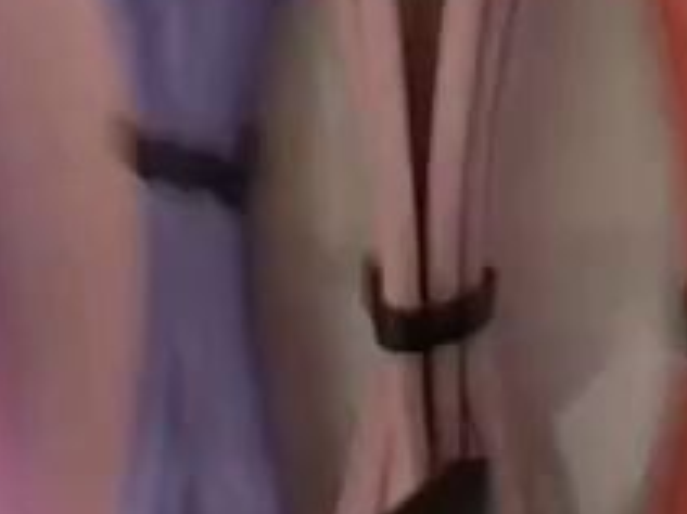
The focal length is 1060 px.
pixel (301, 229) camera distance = 11.8 cm
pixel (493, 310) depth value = 11.1 cm
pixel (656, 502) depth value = 11.1 cm
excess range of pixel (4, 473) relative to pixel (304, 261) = 2.3 cm
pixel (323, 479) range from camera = 12.6 cm
